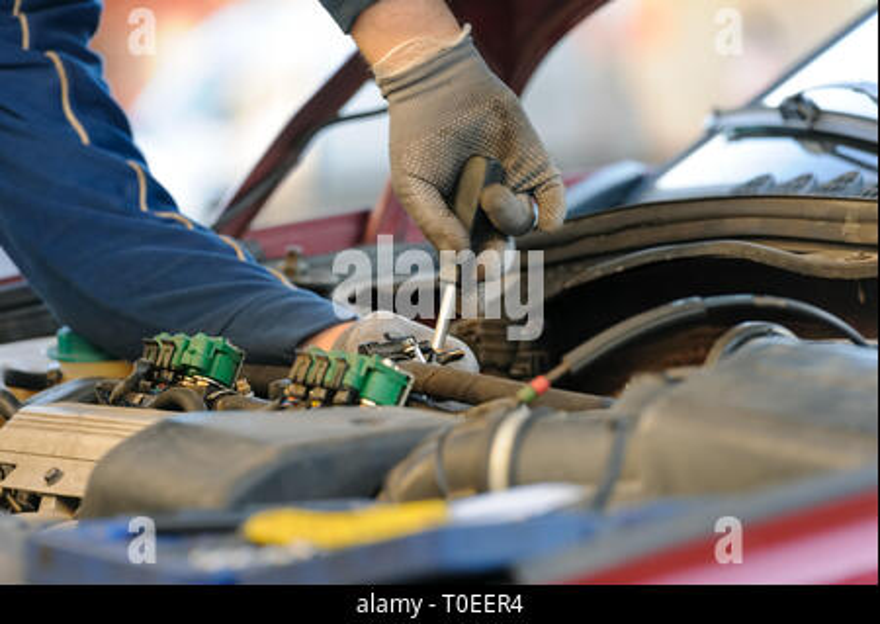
**The work glove at (x=458, y=133): how wide in feet? Format: JSON**
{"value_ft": 0.4}

**If you stretched a string from the work glove at (x=458, y=133) straight to the black hose at (x=450, y=386), how long would it be in feet? Format: JSON**
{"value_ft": 0.8}

